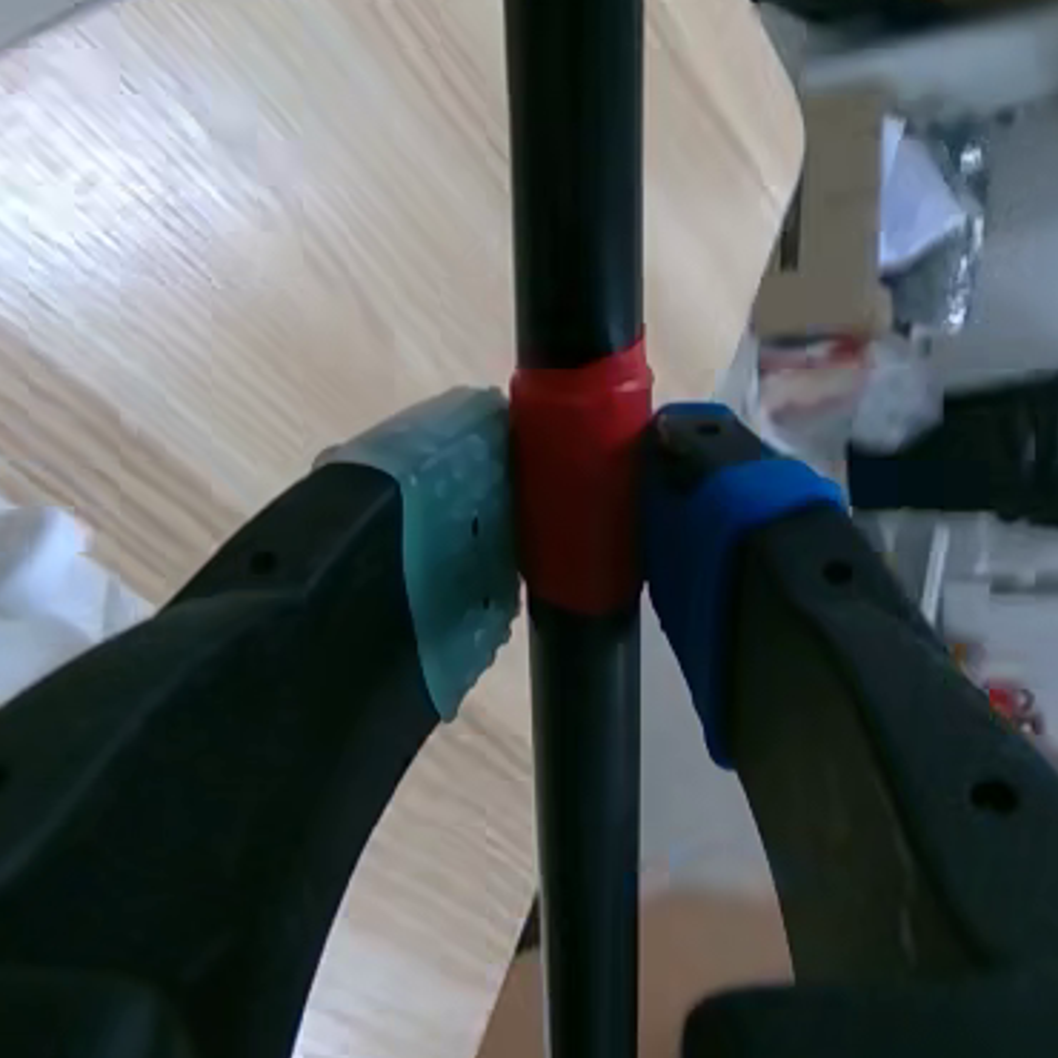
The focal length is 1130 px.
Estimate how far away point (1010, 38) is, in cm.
220.2
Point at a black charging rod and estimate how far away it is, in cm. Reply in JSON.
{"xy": [570, 12], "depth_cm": 9.0}
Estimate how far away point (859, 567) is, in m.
0.09
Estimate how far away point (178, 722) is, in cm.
6.6
